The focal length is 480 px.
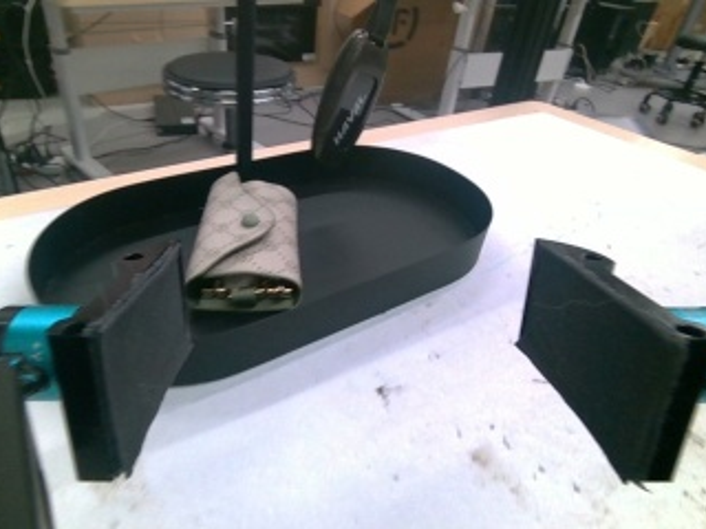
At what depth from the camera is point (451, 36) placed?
2.550 meters

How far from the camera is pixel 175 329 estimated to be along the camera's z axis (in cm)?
9.4

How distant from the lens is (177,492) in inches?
7.02

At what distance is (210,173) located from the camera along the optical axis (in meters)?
0.327

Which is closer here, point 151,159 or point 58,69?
point 58,69

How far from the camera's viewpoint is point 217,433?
202 mm

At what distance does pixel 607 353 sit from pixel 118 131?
226.4 centimetres

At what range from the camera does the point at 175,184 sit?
1.033ft

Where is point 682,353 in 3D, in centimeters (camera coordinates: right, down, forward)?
(4.6, 1.2, 7.0)

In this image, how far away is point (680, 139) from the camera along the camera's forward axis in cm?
272.5

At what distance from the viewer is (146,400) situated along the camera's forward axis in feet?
0.263

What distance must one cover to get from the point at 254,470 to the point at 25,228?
9.45 inches

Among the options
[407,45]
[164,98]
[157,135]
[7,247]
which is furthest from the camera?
[407,45]

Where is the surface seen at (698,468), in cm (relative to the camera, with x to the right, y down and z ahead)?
(15.0, 9.0, 22.2)

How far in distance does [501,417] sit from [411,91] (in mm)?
2652

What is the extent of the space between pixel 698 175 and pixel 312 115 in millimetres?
2013

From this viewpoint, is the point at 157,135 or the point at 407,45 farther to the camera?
the point at 407,45
